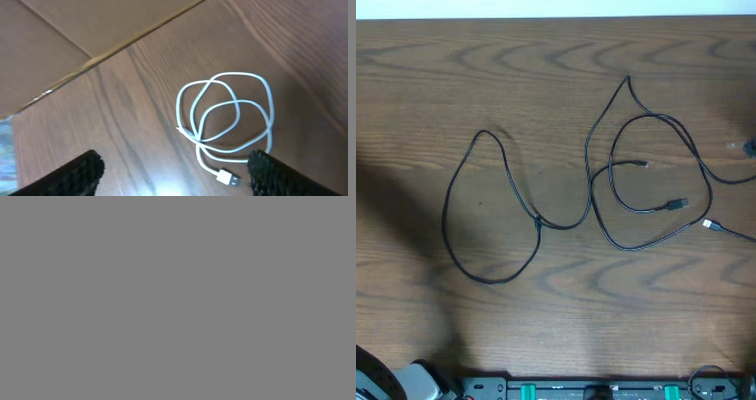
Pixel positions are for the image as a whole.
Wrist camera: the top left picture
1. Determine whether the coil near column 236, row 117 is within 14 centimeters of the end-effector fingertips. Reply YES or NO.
NO
